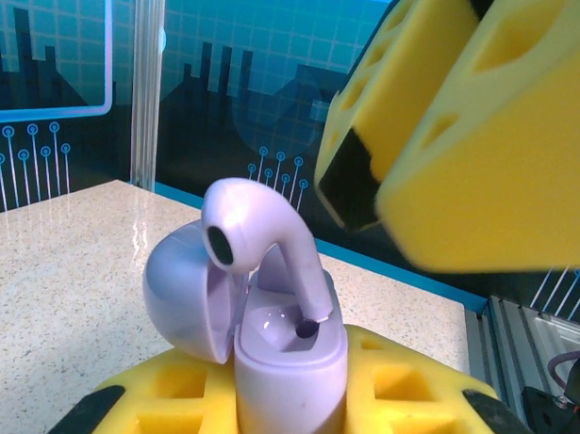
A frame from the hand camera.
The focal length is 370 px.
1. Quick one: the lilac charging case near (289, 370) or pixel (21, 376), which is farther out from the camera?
Pixel (21, 376).
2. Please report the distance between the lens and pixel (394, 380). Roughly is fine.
Approx. 7 centimetres.
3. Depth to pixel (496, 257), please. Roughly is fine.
Approx. 5 centimetres.
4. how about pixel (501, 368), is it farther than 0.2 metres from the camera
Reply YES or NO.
YES.
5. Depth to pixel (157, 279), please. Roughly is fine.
Approx. 6 centimetres.
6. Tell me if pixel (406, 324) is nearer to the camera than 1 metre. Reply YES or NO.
YES.
